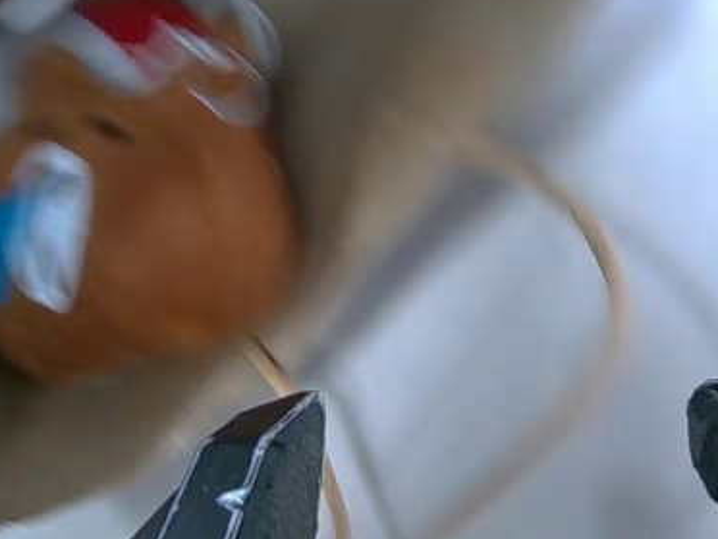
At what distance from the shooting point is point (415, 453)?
16.5 cm

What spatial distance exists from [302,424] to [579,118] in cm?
12.5

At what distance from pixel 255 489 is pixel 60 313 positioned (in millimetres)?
114

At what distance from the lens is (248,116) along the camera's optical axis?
181mm

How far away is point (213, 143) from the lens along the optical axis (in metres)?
0.172

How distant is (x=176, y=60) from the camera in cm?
18.0

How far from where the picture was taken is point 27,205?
172 millimetres

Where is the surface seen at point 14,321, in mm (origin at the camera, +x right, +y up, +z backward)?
(-76, -12, -175)

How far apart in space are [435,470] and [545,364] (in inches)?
1.29

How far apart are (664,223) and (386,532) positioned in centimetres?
9.0

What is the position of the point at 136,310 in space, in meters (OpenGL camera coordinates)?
(-0.047, -0.009, -0.168)

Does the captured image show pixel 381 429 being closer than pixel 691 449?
No

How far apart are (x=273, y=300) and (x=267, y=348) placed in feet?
0.043

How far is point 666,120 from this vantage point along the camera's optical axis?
0.576 ft

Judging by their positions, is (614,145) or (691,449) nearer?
(691,449)

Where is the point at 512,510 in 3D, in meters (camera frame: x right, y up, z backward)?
(0.030, -0.048, -0.145)

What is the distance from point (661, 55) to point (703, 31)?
0.012 meters

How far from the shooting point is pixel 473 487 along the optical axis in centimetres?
15.3

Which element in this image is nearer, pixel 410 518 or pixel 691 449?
pixel 691 449

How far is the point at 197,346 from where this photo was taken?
0.568ft

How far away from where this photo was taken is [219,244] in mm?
167
